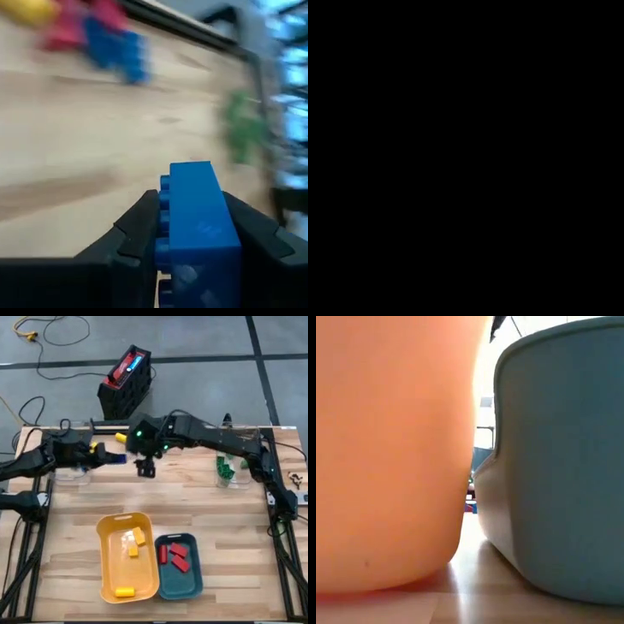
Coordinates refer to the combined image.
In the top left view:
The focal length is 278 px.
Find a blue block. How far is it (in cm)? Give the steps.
Position in the image: (199, 224)
Opposite edges: (168, 234), (237, 234)
Apparent size = 237 - 168 = 69 px
Physical size ≈ 1.8 cm
Depth = focal length · physical size / apparent size = 278 · 1.8 / 69 = 7.3 cm
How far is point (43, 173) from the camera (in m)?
0.262
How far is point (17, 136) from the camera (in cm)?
24.8
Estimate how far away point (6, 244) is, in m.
0.230
